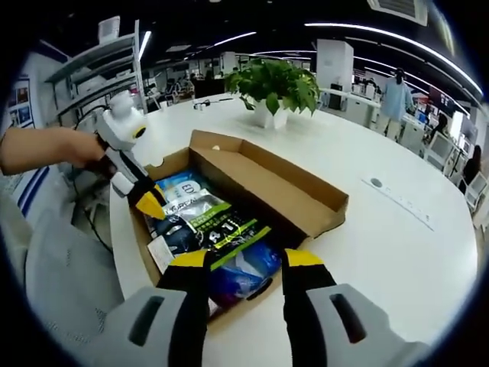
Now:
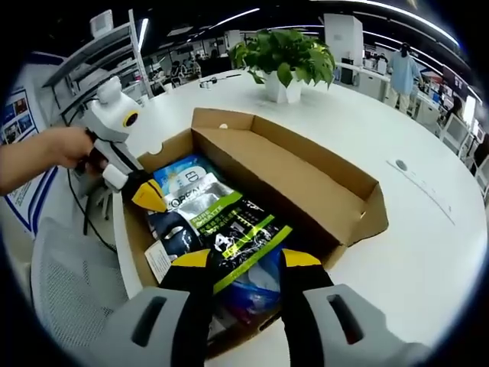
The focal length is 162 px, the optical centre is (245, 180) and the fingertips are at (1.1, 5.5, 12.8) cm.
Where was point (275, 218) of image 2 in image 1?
[257, 221]
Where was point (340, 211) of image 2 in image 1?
[312, 216]
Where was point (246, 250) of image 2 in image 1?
[234, 242]
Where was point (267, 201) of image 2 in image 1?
[252, 209]
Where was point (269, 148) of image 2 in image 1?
[255, 168]
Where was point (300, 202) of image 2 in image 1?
[278, 207]
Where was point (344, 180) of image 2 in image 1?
[318, 195]
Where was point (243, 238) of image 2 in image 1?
[232, 234]
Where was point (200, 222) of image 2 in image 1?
[197, 223]
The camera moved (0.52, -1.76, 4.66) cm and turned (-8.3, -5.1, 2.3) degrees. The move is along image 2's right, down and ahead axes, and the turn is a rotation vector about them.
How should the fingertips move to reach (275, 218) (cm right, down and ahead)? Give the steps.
Same point in image 1: (257, 221)
Lens distortion: small
Corrected for the turn = (257, 221) rotated by (8.3, 5.1, -2.3) degrees = (272, 196)
Parallax in y = 196 − 218 = -22 px
Pixels from centre = 196 − 180 = 16 px
Depth = (focal length × move down − pixels from centre × move ahead) ÷ parallax = (162 × (-1.76) − 16 × 4.66) ÷ (-22) = (-285.12 − 74.56) ÷ (-22) = -359.68 ÷ (-22) = 16.3 cm
Right of the camera ≈ 3.2 cm
Down from the camera ≈ 3.9 cm
From the fingertips = (right, down, depth) − fingertips = (3.2, 3.9, 16.3) − (1.1, 5.5, 12.8) = (2.1, -1.6, 3.5) cm
Would closing now pinch that exact spot? no
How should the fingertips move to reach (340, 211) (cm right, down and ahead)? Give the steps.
Same point in image 1: (312, 216)
Lens distortion: large, but it has little effect on this depth
Corrected for the turn = (312, 216) rotated by (8.3, 5.1, -2.3) degrees = (329, 190)
Parallax in y = 190 − 211 = -21 px
Pixels from centre = 190 − 180 = 10 px
Depth = (focal length × move down − pixels from centre × move ahead) ÷ parallax = (162 × (-1.76) − 10 × 4.66) ÷ (-21) = (-285.12 − 46.6) ÷ (-21) = -331.72 ÷ (-21) = 15.8 cm
Right of the camera ≈ 10.8 cm
Down from the camera ≈ 3.5 cm
From the fingertips = (right, down, depth) − fingertips = (10.8, 3.5, 15.8) − (1.1, 5.5, 12.8) = (9.7, -2.0, 3.0) cm
Would closing now pinch that exact spot? no
